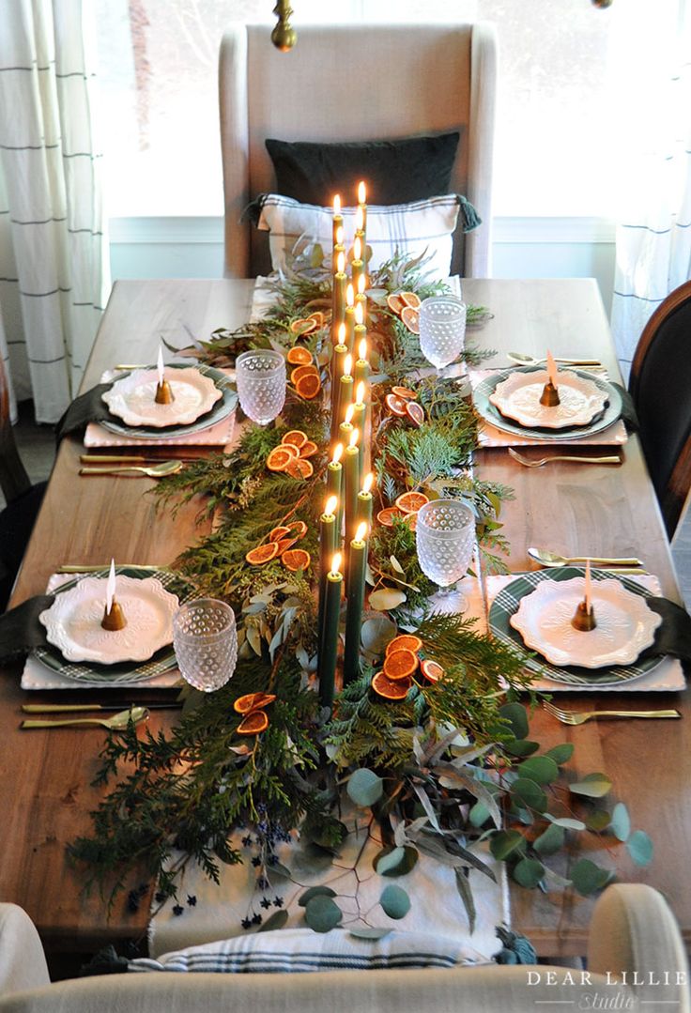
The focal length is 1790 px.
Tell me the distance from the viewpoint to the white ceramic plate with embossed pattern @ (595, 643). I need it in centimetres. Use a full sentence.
The z-distance from the camera to the white ceramic plate with embossed pattern @ (595, 643) is 277.8 centimetres.

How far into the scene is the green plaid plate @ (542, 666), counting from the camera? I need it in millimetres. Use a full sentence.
Relative to the camera, the green plaid plate @ (542, 666) sits at a depth of 2733 millimetres.

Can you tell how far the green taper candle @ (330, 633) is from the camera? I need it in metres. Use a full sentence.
Along the camera's viewing axis, the green taper candle @ (330, 633) is 2.442 metres out.

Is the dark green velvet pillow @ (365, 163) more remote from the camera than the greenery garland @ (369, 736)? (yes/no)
yes

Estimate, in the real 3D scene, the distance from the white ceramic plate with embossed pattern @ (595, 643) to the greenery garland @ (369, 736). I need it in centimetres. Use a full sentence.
From the white ceramic plate with embossed pattern @ (595, 643) to the greenery garland @ (369, 736) it is 44.7 centimetres.

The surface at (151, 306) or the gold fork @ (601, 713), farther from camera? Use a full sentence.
Between the surface at (151, 306) and the gold fork @ (601, 713), the more distant from the lens is the surface at (151, 306).

